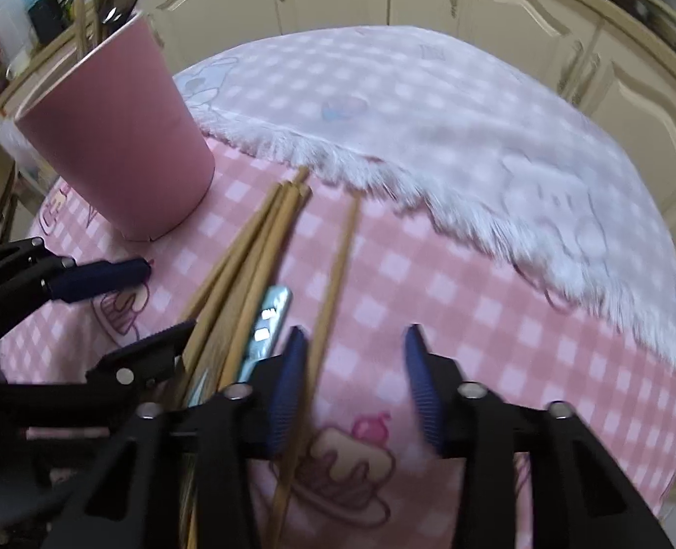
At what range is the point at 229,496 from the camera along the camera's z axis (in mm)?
48

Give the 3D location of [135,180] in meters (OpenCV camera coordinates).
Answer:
(-0.099, -0.043, 0.119)

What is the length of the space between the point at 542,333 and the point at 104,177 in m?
0.219

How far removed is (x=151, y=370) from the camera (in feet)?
0.329

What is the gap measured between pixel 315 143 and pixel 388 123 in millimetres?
48

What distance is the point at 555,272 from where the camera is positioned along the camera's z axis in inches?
4.83

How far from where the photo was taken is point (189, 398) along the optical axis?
11.6 centimetres

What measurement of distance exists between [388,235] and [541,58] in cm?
69.4

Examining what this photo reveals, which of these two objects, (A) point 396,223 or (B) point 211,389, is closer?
(B) point 211,389

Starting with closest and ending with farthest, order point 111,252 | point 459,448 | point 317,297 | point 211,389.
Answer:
point 459,448 → point 211,389 → point 317,297 → point 111,252

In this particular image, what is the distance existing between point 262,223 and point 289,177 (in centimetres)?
3.4

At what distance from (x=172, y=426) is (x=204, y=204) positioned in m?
0.128

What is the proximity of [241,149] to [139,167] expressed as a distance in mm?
73

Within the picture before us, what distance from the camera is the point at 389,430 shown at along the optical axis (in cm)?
11.3

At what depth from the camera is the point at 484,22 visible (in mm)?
520

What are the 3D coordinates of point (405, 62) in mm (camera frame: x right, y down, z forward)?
(52, -169, 197)

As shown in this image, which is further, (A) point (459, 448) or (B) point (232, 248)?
(B) point (232, 248)

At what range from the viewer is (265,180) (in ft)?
0.536

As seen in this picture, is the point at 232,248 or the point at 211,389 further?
the point at 232,248

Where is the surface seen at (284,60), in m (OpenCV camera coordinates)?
(-0.049, -0.180, 0.210)

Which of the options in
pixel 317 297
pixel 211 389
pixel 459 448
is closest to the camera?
pixel 459 448

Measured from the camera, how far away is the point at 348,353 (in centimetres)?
12.7

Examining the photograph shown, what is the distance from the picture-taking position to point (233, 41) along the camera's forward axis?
0.781 metres
